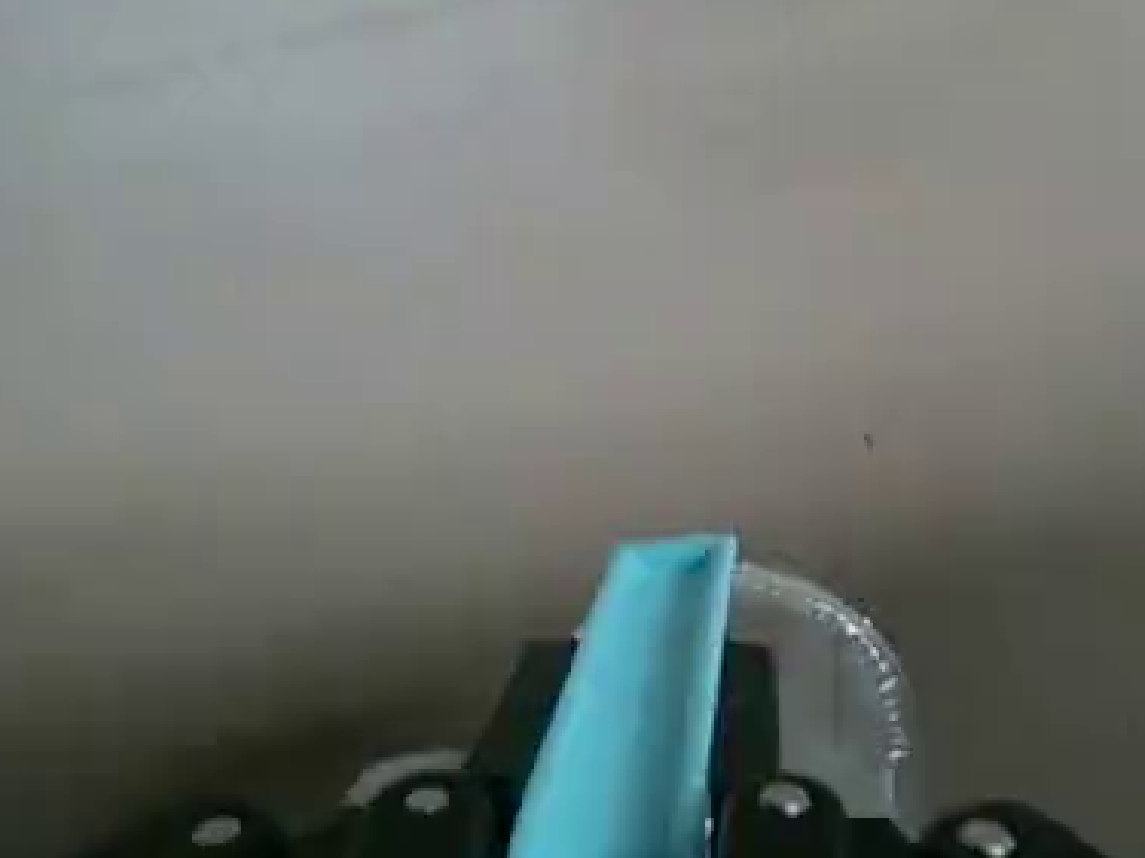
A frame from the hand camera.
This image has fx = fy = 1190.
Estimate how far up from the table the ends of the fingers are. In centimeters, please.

26.2 centimeters

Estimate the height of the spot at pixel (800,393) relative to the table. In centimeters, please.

0.0 centimeters

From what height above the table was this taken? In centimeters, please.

41.6 centimeters

